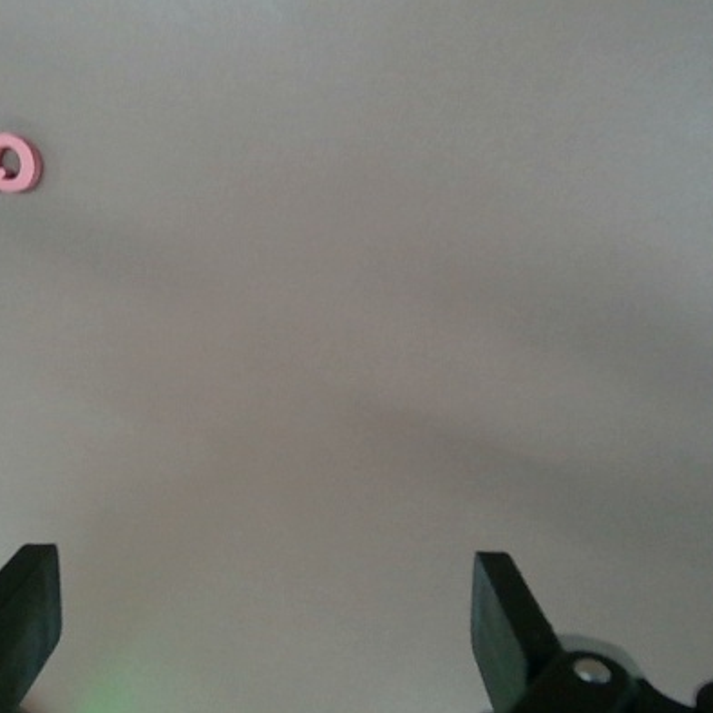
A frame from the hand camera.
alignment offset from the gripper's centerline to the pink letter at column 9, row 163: left 162 millimeters, up 130 millimeters
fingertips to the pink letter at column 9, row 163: 320 millimeters
